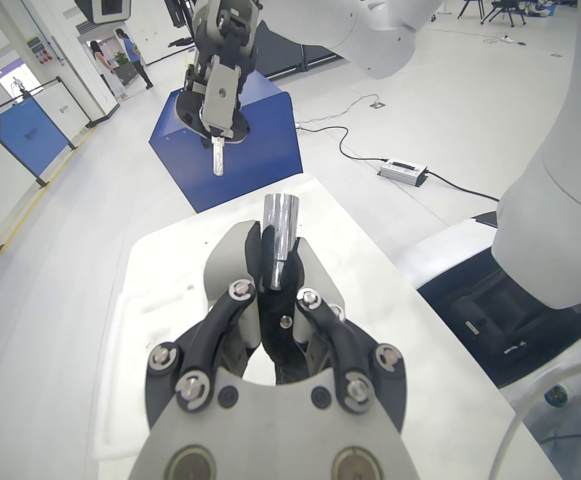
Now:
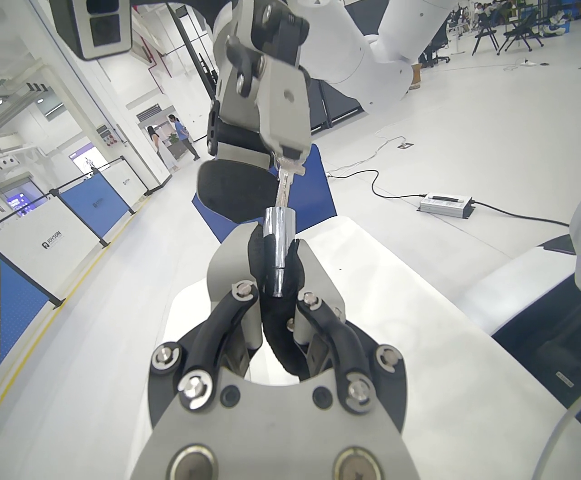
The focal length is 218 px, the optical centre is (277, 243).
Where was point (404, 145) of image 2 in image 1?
[376, 104]
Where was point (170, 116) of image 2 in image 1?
[118, 31]
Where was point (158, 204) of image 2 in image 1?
[104, 139]
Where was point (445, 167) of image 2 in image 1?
[410, 134]
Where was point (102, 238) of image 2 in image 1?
[39, 176]
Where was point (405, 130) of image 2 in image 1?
[380, 88]
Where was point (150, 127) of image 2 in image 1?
[93, 42]
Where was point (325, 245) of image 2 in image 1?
hidden
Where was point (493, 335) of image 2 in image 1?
[419, 288]
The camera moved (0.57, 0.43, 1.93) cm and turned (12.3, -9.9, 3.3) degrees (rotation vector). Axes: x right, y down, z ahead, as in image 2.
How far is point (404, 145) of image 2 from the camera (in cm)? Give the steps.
Match in image 1: (376, 104)
Lens distortion: small
Without the rotation = (376, 104) rotated by (-12.3, 9.9, -3.3) degrees = (404, 148)
Shift in y = 148 − 145 = 3 px, too small to triangulate
Depth by eye ≈ 226.9 cm
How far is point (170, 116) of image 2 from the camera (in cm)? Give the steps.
Match in image 1: (118, 31)
Lens distortion: too large to triangulate
Depth by eye ≈ 606.0 cm
